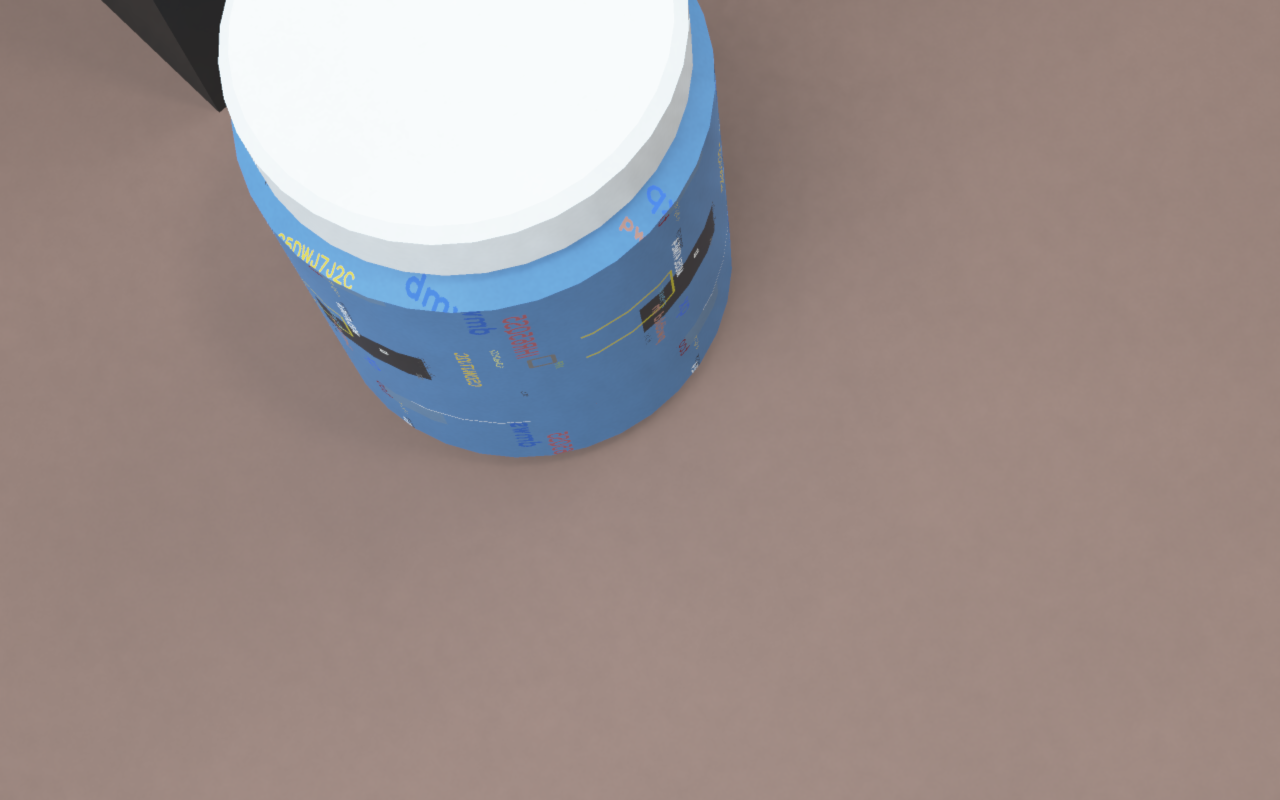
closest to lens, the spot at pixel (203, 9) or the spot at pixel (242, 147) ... the spot at pixel (242, 147)
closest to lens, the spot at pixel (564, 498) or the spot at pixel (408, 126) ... the spot at pixel (408, 126)
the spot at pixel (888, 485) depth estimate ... 36.2 cm
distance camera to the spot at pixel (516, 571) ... 36.3 cm
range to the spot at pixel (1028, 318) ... 37.1 cm
